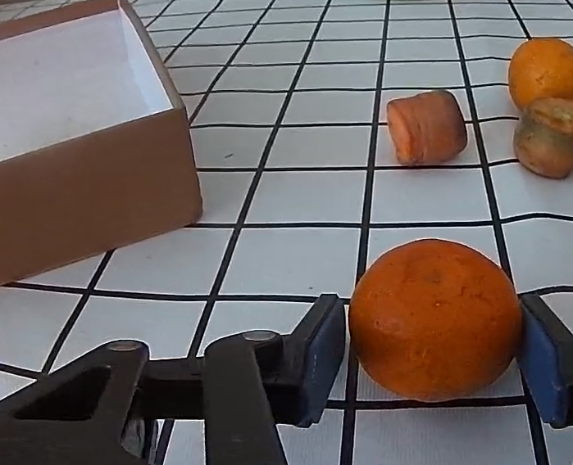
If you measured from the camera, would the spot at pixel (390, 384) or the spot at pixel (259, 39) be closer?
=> The spot at pixel (390, 384)
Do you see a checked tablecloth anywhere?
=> Yes
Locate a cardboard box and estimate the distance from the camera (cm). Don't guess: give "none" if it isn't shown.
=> (22, 193), 19.8cm
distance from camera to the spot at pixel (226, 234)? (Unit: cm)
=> Around 22.6cm
